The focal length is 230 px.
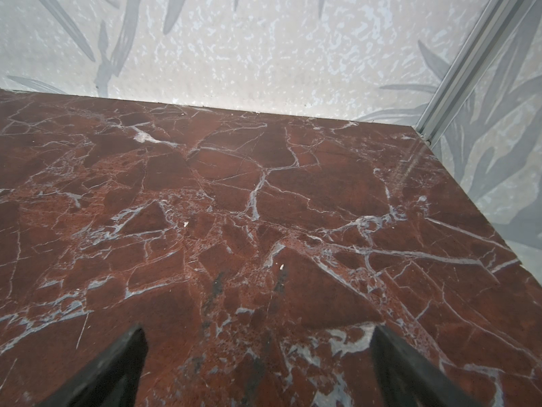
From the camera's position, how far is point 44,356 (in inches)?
5.49

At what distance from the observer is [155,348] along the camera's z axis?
0.152 m

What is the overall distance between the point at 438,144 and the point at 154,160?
1.586ft

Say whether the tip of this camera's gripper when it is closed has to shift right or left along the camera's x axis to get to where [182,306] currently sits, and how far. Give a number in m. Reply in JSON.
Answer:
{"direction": "left", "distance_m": 0.061}

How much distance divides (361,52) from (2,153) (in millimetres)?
514

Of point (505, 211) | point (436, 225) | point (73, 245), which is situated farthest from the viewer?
point (505, 211)

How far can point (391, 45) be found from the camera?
0.374 meters

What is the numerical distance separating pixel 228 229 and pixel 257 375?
0.116m

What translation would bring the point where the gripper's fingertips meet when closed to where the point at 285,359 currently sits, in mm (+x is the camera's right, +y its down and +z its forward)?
(17, 51, 66)

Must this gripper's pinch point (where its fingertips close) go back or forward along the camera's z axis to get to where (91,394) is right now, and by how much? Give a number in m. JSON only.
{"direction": "back", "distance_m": 0.033}

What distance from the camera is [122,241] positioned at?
7.92 inches

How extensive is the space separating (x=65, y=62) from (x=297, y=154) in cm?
41.9

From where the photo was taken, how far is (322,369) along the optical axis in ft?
0.524

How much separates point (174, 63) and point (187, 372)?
0.412 meters

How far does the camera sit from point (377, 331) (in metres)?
0.093

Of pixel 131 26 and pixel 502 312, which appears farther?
pixel 131 26

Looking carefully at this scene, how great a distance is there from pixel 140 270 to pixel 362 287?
0.627 ft

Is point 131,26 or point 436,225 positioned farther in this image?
point 131,26

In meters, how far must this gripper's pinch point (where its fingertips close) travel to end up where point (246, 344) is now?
0.082

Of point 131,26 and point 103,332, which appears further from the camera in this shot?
point 131,26

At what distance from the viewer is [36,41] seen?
346 mm

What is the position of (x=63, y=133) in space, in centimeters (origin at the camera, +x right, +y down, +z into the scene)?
(-28.3, -8.9, 29.3)

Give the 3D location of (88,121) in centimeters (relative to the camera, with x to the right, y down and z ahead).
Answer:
(-26.9, -11.3, 31.9)

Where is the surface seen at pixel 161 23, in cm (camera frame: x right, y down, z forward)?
(-16.8, -25.8, 34.0)

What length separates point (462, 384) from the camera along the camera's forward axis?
0.548 ft

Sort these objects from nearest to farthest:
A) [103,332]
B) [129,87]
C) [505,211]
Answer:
[103,332] → [505,211] → [129,87]

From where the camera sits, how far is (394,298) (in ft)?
0.663
